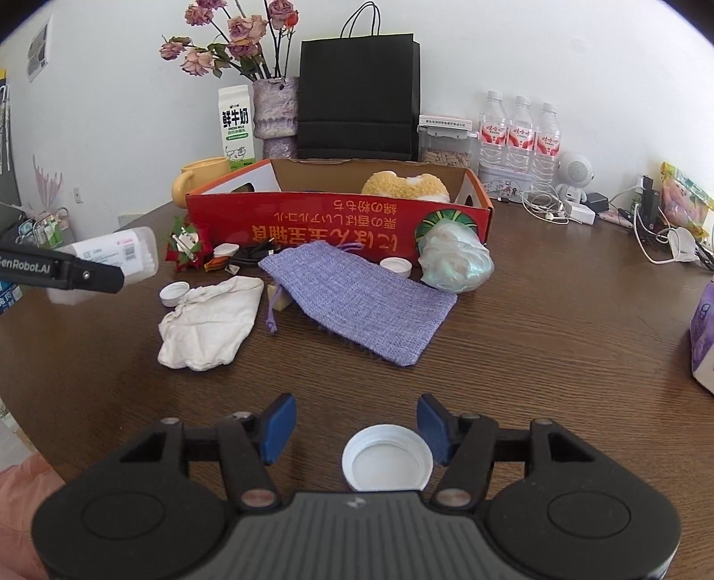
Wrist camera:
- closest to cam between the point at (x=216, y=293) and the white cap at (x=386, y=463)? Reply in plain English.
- Checking the point at (x=216, y=293) against the white cap at (x=386, y=463), the one with less depth is the white cap at (x=386, y=463).
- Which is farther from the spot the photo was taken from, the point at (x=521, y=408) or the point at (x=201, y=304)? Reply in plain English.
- In this photo, of the point at (x=521, y=408) and the point at (x=201, y=304), the more distant one is the point at (x=201, y=304).
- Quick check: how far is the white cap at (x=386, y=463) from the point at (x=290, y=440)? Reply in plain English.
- The distance of the white cap at (x=386, y=463) from the point at (x=290, y=440) is about 2.1 inches.
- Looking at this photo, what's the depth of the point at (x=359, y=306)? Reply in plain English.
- Seen from the camera, the point at (x=359, y=306) lies at a depth of 10.1 inches.
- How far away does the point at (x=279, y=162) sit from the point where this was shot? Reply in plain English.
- The point at (x=279, y=162) lies at roughly 19.5 inches from the camera.
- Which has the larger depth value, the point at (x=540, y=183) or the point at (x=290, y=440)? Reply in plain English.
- In this photo, of the point at (x=540, y=183) and the point at (x=290, y=440), the more distant one is the point at (x=540, y=183).
